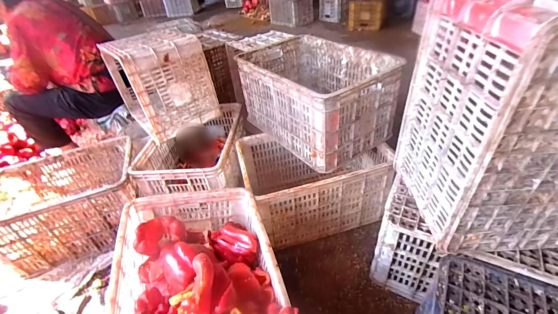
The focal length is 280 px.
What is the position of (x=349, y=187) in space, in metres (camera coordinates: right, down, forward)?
(0.241, 0.105, 0.955)

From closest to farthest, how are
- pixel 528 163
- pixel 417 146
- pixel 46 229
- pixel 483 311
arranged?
pixel 528 163, pixel 483 311, pixel 417 146, pixel 46 229

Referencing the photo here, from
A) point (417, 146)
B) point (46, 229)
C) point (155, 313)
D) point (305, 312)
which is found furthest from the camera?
point (46, 229)

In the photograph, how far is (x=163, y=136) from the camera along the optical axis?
1109mm

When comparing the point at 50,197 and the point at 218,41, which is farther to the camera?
the point at 218,41

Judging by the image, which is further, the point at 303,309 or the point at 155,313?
the point at 303,309

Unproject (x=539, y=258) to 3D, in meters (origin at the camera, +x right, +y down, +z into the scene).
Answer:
(0.588, 0.229, 0.634)

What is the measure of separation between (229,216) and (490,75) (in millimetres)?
725

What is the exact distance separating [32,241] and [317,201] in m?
1.026

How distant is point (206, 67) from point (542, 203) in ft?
3.552

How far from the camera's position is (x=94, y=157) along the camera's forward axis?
124.8 cm

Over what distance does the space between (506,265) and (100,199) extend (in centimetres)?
119.8

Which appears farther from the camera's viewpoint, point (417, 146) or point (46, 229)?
point (46, 229)

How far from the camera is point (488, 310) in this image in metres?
0.562

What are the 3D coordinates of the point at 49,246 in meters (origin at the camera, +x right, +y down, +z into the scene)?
(-0.837, 0.326, 1.026)

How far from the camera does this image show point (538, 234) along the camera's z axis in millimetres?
607

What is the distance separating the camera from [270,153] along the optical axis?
3.984 feet

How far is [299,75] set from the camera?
130.7 centimetres

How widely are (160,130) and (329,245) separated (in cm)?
77.9

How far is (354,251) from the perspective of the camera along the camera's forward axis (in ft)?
3.334

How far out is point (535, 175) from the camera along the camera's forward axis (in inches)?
19.53

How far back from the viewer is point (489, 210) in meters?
0.560

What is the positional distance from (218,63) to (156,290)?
1195 millimetres
